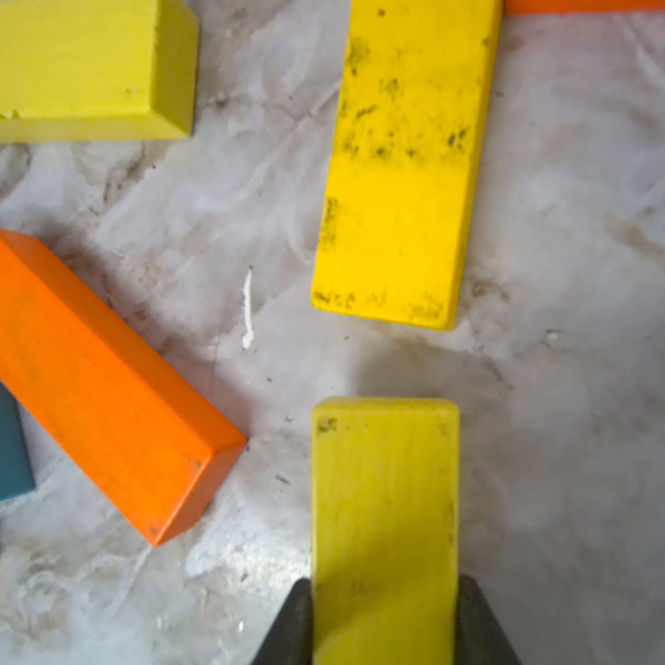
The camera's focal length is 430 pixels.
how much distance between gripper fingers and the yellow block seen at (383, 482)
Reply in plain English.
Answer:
I'd put it at 0.032 m.
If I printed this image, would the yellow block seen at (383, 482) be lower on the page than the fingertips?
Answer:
No.
